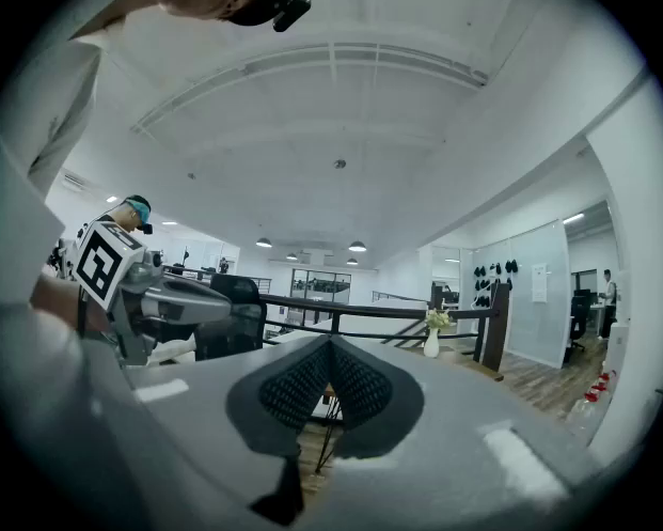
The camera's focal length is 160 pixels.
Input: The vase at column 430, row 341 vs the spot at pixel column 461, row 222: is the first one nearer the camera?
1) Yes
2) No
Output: 1)
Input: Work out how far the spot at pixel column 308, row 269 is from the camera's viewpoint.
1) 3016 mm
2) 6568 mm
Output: 2)
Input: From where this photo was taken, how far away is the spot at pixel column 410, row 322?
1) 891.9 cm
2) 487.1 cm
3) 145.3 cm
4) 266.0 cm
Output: 4)
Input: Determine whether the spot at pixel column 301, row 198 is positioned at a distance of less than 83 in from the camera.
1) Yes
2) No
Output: 2)
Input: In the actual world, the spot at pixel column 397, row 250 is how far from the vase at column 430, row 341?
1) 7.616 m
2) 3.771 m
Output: 2)
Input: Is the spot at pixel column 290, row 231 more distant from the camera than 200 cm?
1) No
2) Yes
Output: 2)
